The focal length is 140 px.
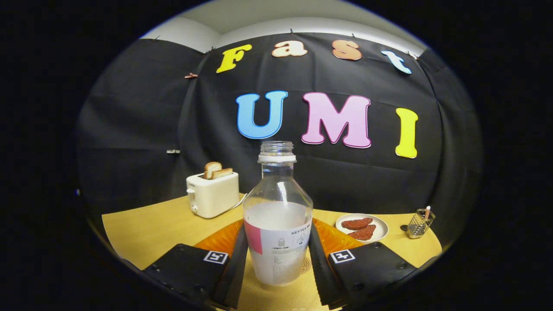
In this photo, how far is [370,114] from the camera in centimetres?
56.4

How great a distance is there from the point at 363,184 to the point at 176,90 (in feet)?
5.14

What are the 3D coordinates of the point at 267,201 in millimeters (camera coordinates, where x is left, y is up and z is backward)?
(10, -34, -101)

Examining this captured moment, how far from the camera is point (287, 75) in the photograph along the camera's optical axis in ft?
2.23

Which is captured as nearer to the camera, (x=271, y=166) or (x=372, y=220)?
(x=271, y=166)

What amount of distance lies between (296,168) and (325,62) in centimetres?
73.7

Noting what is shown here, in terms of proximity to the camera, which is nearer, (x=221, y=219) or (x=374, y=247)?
(x=374, y=247)

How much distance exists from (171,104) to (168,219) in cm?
105.4

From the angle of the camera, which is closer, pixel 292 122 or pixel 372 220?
pixel 372 220

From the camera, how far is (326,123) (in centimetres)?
64.0

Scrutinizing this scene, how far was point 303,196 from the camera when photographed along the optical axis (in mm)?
110

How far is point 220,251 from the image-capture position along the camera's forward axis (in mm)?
75

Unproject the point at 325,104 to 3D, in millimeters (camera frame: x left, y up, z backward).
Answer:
(-222, 325, -632)

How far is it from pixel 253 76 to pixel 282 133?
0.51 metres

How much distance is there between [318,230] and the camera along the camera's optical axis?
113 mm

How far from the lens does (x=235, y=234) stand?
0.343 feet

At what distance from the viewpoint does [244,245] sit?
0.10 m

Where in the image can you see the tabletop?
(146, 229)
